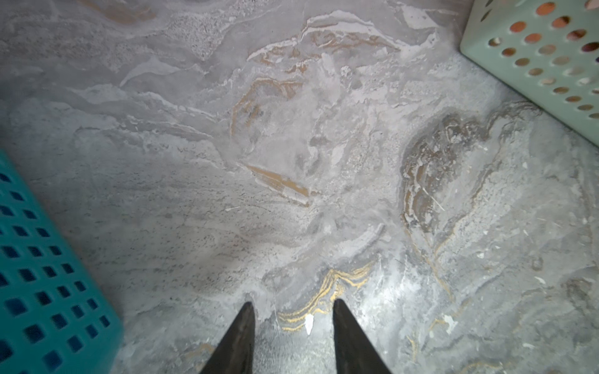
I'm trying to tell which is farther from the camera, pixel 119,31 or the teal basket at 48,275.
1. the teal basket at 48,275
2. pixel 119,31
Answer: 2
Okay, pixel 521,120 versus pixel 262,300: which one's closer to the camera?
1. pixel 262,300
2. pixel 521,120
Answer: 1
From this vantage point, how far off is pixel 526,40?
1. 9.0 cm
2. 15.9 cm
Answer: 2
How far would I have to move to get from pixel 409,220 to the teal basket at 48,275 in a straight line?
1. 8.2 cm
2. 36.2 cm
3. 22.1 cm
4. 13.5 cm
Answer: 3
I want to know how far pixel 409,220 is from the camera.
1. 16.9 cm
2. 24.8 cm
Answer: 1
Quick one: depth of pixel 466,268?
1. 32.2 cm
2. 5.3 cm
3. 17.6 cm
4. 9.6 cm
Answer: 3
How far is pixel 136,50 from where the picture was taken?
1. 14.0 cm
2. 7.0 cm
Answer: 1
